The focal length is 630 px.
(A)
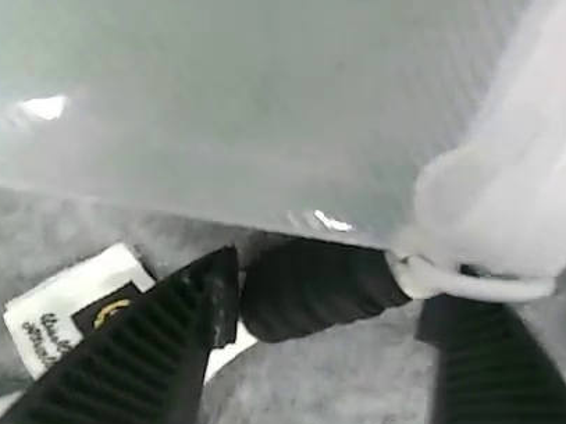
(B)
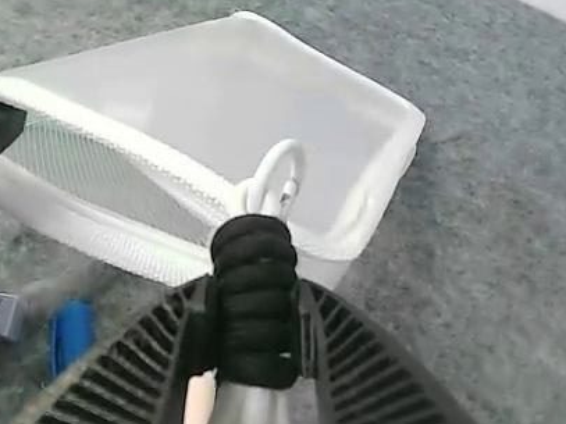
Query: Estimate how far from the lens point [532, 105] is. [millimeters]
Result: The estimated depth of point [532, 105] from the camera is 400 millimetres.
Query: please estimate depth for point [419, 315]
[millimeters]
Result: Along the camera's viewing axis, point [419, 315] is 305 millimetres out.
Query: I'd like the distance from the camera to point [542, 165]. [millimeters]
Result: In camera coordinates, point [542, 165] has a depth of 373 millimetres.
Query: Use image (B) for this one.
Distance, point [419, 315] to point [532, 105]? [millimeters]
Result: The 3D distance between point [419, 315] and point [532, 105] comes to 180 millimetres.
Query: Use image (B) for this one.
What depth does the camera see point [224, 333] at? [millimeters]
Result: Point [224, 333] appears at a camera distance of 123 millimetres.
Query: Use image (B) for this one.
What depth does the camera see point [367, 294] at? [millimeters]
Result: Point [367, 294] is at a depth of 307 millimetres.
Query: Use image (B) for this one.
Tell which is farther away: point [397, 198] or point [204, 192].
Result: Comparing how far point [397, 198] and point [204, 192] are from the camera, the farther is point [397, 198].
